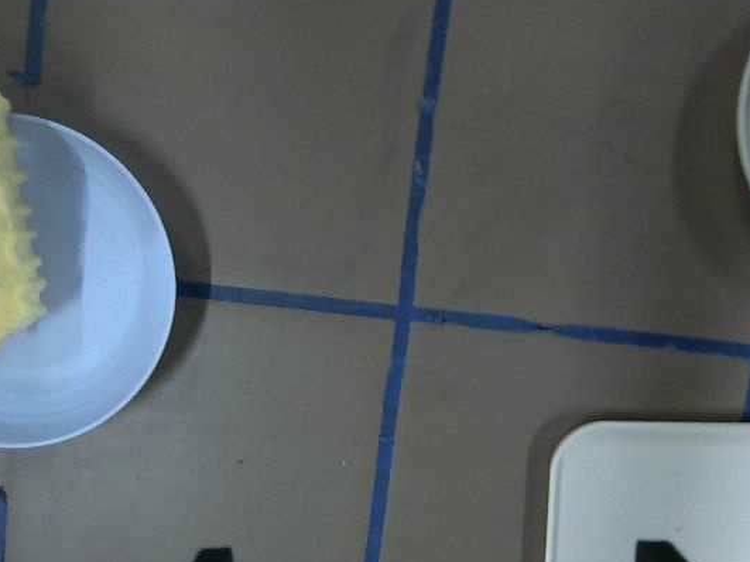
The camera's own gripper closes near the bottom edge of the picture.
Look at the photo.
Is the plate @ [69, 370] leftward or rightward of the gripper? left
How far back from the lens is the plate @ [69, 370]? approx. 41.6 centimetres
